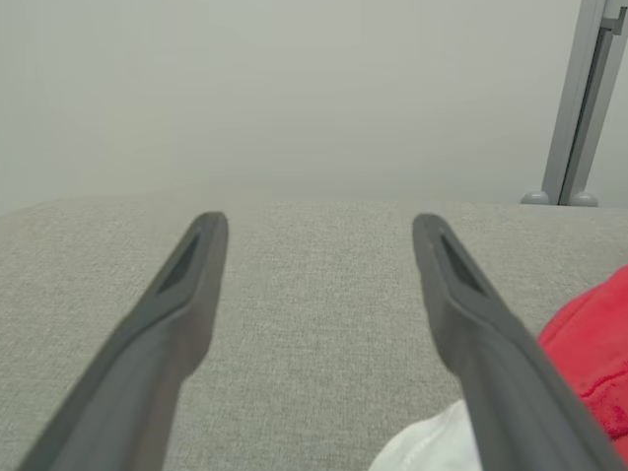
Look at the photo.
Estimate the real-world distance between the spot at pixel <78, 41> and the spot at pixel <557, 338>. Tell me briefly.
Somewhere around 71.1 centimeters.

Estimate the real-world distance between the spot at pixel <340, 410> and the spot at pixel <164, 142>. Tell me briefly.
Somewhere around 60.4 centimeters.

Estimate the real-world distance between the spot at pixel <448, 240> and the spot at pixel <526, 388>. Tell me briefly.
Somewhere around 3.3 centimeters.

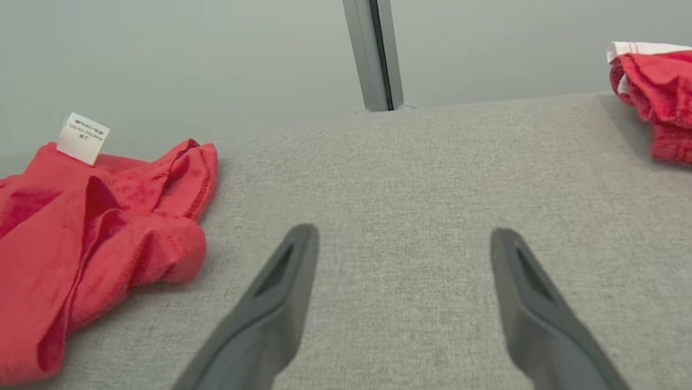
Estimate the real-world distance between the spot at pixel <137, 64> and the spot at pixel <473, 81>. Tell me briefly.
Somewhere around 52.1 centimeters.

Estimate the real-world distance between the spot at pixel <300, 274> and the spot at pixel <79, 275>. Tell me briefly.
Somewhere around 18.0 centimeters.

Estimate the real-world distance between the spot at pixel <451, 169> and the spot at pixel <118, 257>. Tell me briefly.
Somewhere around 19.0 centimeters.

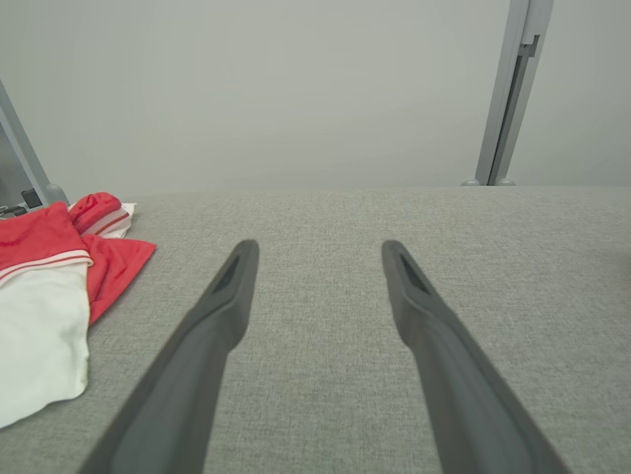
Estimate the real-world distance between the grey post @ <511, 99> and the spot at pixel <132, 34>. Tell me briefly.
Somewhere around 69.2 centimeters.

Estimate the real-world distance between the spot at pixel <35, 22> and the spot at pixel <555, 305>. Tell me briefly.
Somewhere around 87.6 centimeters.

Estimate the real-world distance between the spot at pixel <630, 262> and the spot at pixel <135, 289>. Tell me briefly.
Somewhere around 37.1 centimeters.

